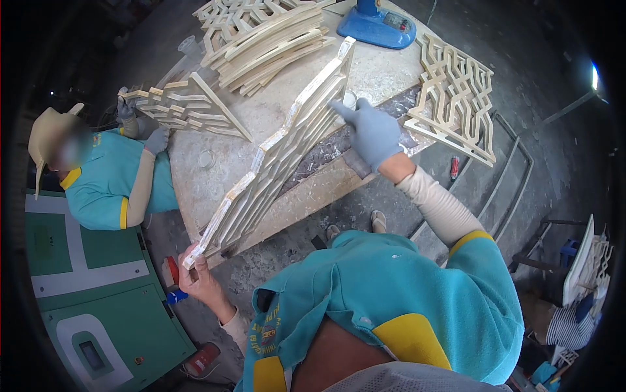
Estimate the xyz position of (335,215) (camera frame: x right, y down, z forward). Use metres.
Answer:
(0.127, 0.109, 1.389)

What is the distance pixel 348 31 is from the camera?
537 mm

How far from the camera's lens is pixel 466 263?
219 mm

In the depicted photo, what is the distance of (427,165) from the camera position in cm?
130.5

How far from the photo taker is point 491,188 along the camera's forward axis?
1160 millimetres

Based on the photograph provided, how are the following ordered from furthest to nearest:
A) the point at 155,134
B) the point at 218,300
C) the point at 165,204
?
the point at 165,204 > the point at 155,134 > the point at 218,300

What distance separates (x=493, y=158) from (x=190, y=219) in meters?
1.066

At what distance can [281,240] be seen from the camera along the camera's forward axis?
4.755ft

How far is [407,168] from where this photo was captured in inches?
11.22

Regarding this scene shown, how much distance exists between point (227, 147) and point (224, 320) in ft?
1.759

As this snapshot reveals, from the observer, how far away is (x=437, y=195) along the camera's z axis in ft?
0.936

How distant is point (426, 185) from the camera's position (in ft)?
0.927

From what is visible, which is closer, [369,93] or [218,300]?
[218,300]

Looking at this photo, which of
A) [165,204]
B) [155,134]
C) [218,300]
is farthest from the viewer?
[165,204]

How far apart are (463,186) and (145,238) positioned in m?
3.062

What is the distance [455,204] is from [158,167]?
0.915 meters

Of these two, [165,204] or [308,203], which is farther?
[165,204]

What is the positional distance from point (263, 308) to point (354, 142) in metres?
0.301

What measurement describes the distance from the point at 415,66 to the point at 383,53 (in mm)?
123

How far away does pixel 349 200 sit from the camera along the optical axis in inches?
53.92

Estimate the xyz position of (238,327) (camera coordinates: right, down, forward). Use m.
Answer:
(-0.150, 0.244, 0.303)

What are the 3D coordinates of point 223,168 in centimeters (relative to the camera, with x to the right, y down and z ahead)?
(-31.8, -10.6, 61.9)
